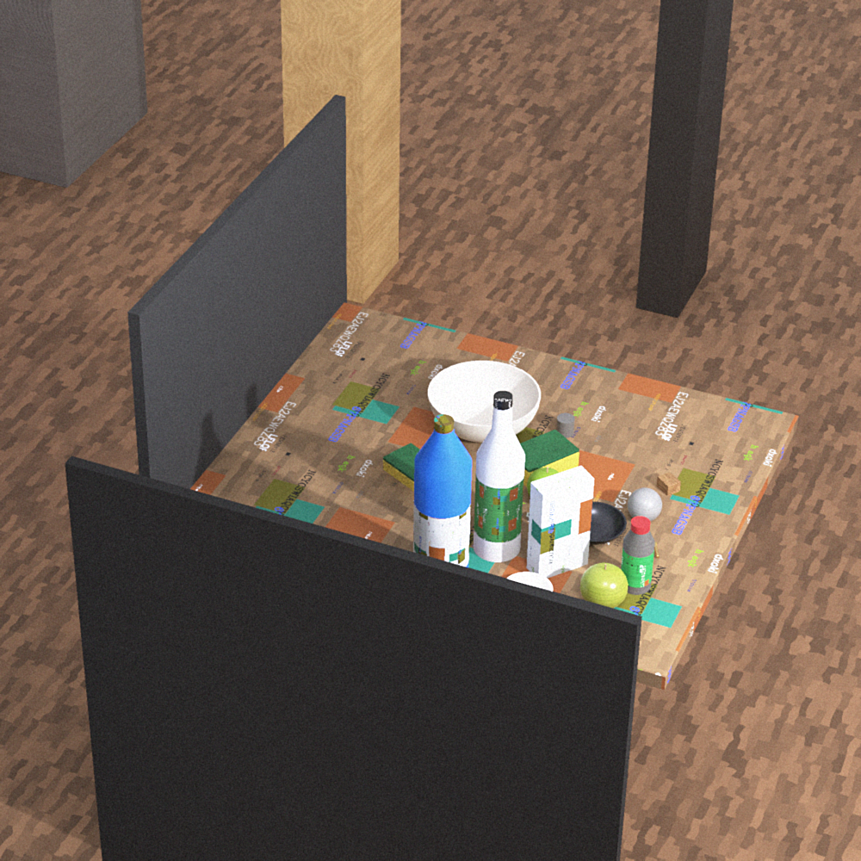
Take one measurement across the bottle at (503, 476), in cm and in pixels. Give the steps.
Real size ≈ 7.3 cm
Edges: (476, 475), (523, 477)
Size in pixels = √((523 - 476)² + (477 - 475)²) = 47 px
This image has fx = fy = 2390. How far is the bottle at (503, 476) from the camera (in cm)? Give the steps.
Distance = focal length · real size / size in pixels = 2390 · 7.3 / 47 = 371.2 cm
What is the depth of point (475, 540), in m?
3.838
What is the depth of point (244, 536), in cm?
349.7
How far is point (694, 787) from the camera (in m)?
4.595
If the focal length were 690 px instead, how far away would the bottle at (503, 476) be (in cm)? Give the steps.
Distance = focal length · real size / size in pixels = 690 · 7.3 / 47 = 107.2 cm
